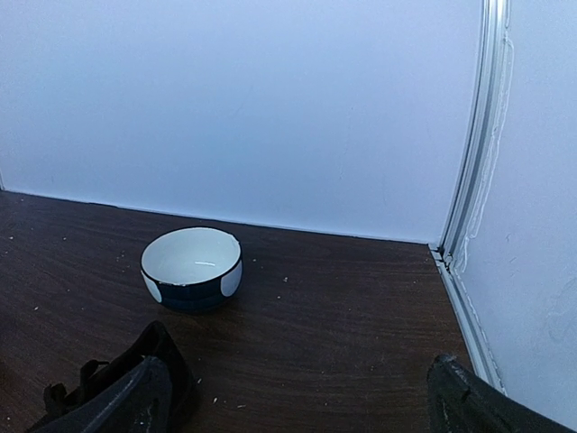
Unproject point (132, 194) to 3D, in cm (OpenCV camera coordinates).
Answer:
(-32.3, -4.0, 56.0)

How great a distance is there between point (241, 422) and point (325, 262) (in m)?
0.26

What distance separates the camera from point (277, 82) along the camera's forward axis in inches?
17.39

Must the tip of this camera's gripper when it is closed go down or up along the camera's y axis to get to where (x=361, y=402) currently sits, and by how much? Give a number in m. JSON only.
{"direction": "down", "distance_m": 0.111}

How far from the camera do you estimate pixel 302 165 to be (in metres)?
0.49

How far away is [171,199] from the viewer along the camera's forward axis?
0.55 m

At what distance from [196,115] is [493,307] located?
54.5cm

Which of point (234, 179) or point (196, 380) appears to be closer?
point (196, 380)

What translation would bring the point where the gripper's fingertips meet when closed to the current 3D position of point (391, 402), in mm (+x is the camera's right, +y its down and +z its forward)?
(86, 113, 136)

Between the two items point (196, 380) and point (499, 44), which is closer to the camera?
point (196, 380)

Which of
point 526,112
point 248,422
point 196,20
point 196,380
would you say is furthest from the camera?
point 196,20

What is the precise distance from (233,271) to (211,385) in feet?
0.37

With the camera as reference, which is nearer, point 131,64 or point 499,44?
point 499,44

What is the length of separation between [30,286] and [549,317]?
0.64 m

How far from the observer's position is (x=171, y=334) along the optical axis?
0.944 ft

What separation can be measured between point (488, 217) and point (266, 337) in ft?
1.20

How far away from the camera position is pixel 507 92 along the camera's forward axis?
13.76 inches

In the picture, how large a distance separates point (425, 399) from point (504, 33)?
1.625 ft

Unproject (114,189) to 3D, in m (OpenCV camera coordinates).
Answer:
(-0.370, -0.051, 0.562)

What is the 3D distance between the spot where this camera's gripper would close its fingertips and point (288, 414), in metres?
0.17

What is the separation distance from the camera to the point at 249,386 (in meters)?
0.24

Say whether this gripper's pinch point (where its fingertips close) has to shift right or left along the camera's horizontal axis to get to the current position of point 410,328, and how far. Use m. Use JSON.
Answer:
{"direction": "right", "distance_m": 0.131}

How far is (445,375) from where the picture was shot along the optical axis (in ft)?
0.26

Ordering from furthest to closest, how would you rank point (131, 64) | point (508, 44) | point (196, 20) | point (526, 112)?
point (131, 64), point (196, 20), point (508, 44), point (526, 112)

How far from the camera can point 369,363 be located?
0.886 feet

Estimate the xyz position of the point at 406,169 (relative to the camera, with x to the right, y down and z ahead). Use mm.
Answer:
(182, -73, 467)

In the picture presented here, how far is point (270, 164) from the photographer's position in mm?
497
